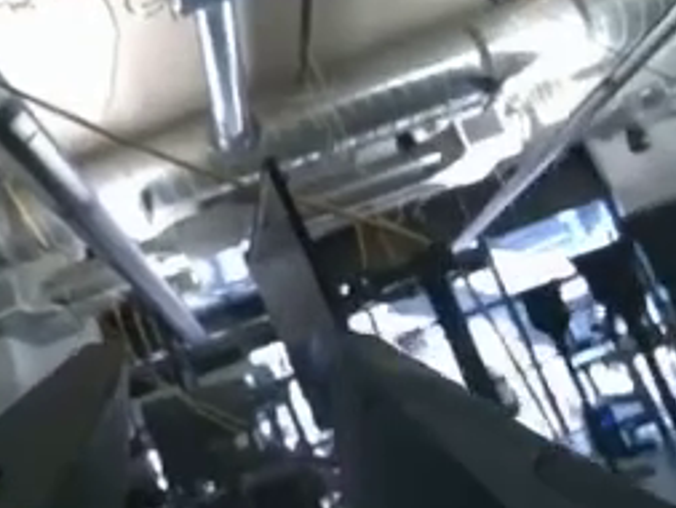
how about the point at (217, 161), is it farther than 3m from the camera Yep
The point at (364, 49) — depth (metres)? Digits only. 4.21
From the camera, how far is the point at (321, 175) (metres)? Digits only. 4.66
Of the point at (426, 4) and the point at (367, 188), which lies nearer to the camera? point at (426, 4)
